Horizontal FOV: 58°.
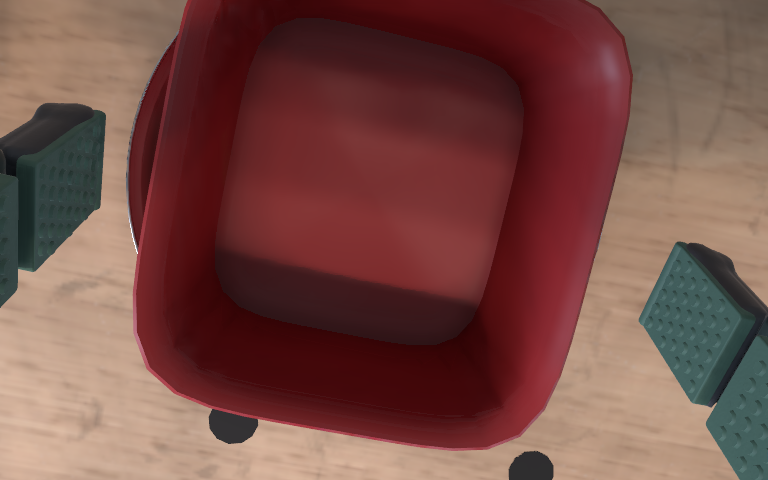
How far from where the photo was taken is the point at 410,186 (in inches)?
9.40

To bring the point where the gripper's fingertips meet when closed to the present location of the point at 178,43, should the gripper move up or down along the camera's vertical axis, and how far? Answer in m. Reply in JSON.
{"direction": "up", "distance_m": 0.044}

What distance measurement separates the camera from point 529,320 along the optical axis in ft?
0.678

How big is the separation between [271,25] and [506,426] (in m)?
0.142

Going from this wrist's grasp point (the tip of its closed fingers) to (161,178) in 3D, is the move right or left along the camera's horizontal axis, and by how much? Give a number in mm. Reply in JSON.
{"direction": "left", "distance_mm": 58}

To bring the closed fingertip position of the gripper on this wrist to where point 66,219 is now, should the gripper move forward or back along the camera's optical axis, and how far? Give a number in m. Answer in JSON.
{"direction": "back", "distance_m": 0.022}

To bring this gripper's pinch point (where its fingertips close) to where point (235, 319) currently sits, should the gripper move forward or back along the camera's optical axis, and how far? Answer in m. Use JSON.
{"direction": "forward", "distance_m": 0.057}

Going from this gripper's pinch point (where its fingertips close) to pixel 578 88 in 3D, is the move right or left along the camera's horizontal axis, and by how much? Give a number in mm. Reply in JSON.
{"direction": "right", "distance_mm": 53}

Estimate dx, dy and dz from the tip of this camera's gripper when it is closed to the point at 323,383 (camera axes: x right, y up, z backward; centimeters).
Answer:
(-2.0, -4.6, -3.3)

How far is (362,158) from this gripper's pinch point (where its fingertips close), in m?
0.070

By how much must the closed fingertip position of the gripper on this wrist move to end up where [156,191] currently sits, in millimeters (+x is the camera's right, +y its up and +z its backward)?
(-59, 8, -5)

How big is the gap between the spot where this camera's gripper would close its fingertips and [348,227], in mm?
70

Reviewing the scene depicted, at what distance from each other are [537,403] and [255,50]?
139 mm

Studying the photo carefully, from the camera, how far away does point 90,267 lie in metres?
0.253

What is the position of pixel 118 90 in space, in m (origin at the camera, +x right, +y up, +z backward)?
(-0.093, 0.053, -0.245)

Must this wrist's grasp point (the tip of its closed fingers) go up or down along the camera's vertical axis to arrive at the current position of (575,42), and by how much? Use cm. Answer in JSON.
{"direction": "up", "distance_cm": 4.9}

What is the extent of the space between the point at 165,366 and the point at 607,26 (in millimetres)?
145

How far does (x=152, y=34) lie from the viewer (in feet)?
0.799

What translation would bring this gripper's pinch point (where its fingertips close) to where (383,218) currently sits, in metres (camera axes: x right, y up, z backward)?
(-0.002, 0.003, -0.069)

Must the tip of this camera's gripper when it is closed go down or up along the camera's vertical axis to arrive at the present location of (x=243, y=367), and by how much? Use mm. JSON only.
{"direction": "down", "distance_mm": 41}
